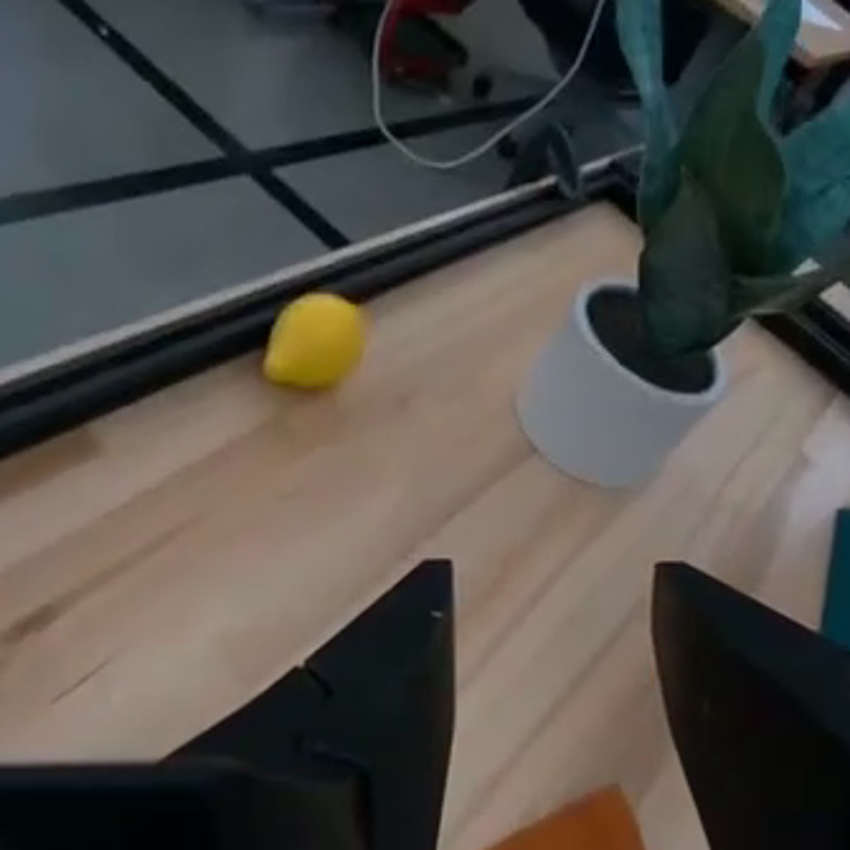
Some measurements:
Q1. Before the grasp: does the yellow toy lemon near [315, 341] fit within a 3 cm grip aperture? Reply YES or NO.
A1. NO

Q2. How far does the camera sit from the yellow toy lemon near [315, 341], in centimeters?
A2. The range from the camera to the yellow toy lemon near [315, 341] is 39.2 cm.

